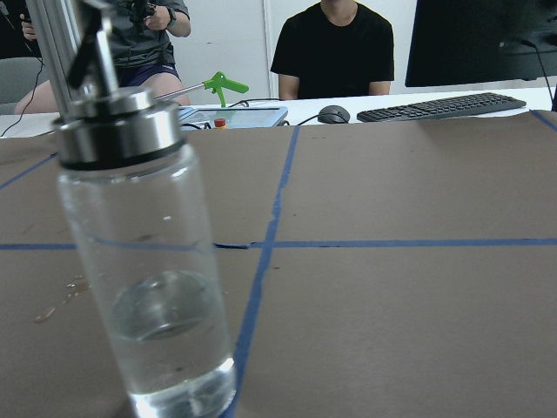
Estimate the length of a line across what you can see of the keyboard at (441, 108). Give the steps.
Actual size: about 43.9 cm
Endpoints: (362, 120), (515, 98)
Size in pixels = sqrt((515 - 362)^2 + (120 - 98)^2) = 155 px
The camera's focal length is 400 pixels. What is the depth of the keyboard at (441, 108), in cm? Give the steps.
Depth = focal length * actual size / size in pixels = 400 * 43.9 / 155 = 113.3 cm
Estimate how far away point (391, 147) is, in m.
0.599
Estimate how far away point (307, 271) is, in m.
0.338
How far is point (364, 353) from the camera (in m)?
0.256
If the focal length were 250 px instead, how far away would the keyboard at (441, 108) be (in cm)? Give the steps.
Depth = focal length * actual size / size in pixels = 250 * 43.9 / 155 = 70.8 cm
